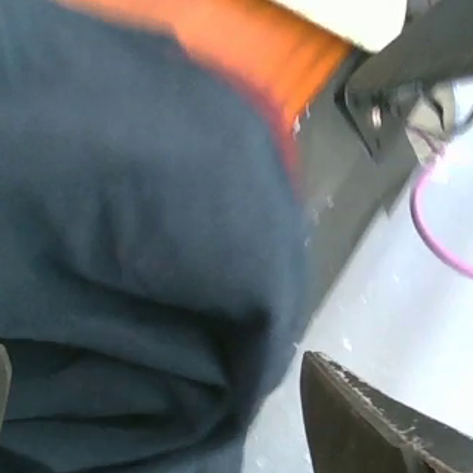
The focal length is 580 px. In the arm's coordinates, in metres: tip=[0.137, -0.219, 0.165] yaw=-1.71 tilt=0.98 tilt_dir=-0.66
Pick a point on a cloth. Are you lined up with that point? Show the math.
Cloth: pixel (142, 232)
Spot straight below the gripper: (104, 344)
Gap right in the picture ≈ 0.003 m
Gap up in the picture ≈ 0.033 m
Picture right, in the arm's axes = (cos(yaw), sin(yaw)) = (cos(-1.71), sin(-1.71)) = (-0.139, -0.990)
Picture up, in the arm's axes = (-sin(yaw), cos(yaw)) = (0.990, -0.139)
Move = gap right · picture right + gap up · picture up = 0.003 · (-0.139, -0.990) + 0.033 · (0.990, -0.139) = (0.032, -0.008) m
Target = tip + move = (0.137, -0.219) + (0.032, -0.008) = (0.169, -0.227) m
Length of the move = √(0.032² + (-0.008)²) = 0.033 m
Lined up (within 0.02 m)? 0.033 ≥ 0.02, so no
